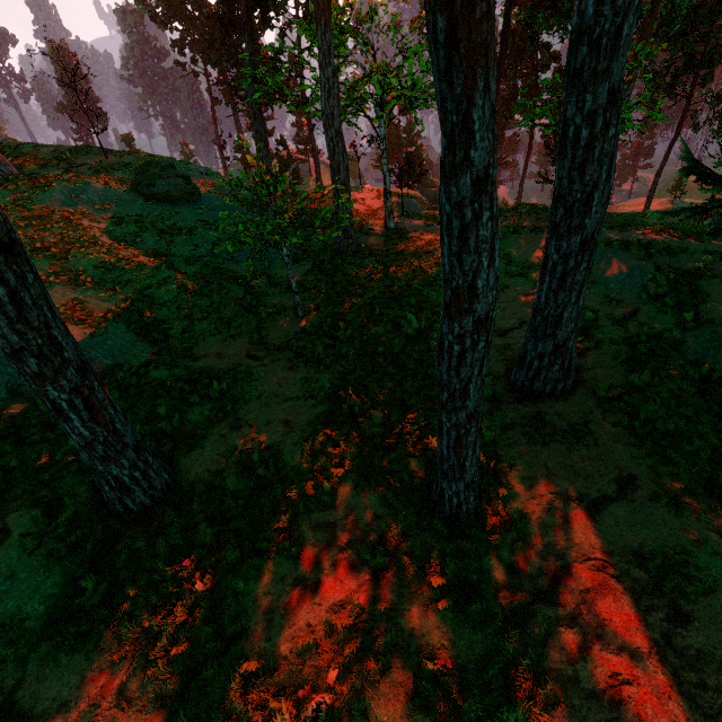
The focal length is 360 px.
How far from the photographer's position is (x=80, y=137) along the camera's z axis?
70.4 meters

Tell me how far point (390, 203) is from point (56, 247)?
1690 cm

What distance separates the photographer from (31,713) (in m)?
4.37

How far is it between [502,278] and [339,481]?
36.2 feet

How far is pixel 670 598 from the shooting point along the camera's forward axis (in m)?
4.55

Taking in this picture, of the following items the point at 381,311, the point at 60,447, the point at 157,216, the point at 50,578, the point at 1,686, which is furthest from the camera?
the point at 157,216

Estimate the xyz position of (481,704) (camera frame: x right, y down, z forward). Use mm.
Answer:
(1351, 3862, 4059)

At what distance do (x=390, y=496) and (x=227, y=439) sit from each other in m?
3.95

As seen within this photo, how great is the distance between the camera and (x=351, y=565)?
18.1 ft

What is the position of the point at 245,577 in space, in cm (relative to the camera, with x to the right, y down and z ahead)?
(-177, 331, 553)

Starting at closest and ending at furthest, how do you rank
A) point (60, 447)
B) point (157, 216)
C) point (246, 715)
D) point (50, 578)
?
point (246, 715)
point (50, 578)
point (60, 447)
point (157, 216)

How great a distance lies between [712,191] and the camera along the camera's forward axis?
7.54 metres

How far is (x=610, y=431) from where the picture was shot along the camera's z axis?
22.6 feet

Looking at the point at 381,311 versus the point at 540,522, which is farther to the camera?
the point at 381,311

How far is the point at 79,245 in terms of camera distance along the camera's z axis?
14.0 m

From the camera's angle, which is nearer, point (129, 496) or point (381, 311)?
point (129, 496)

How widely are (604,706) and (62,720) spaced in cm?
621

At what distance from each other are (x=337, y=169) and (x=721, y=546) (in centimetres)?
1771

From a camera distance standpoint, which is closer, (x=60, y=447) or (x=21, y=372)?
(x=21, y=372)

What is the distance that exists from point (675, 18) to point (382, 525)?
4291cm

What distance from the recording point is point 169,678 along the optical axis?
15.0 ft

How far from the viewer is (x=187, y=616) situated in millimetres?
5109

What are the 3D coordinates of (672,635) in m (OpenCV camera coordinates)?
(3.69, 3.25, 4.27)
